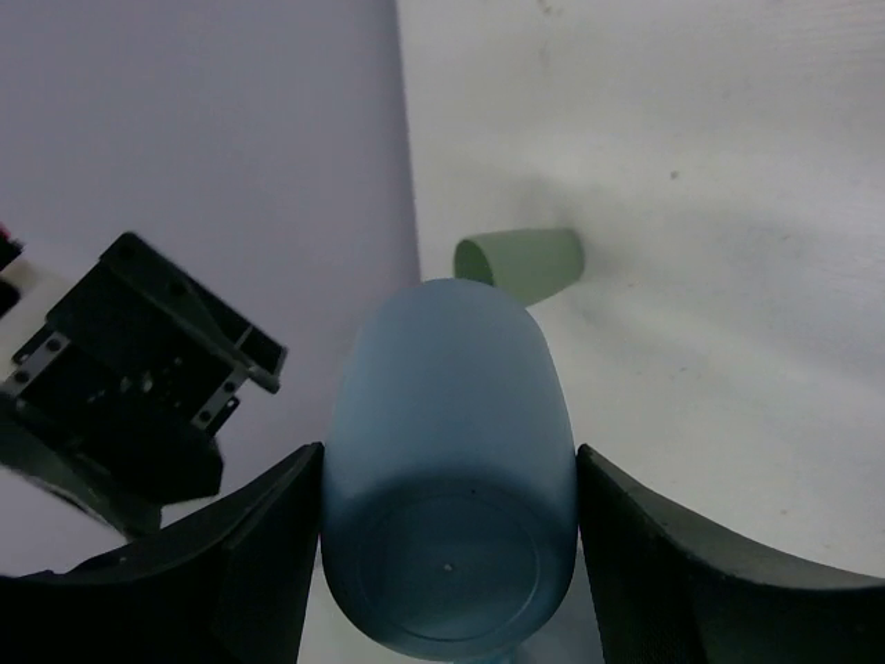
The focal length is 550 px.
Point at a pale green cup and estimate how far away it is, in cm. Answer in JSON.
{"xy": [530, 263], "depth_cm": 47.5}
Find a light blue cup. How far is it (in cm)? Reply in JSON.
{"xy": [450, 483], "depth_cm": 10.5}
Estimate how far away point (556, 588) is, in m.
0.114
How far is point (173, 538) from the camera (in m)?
0.070
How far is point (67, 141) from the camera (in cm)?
61.4
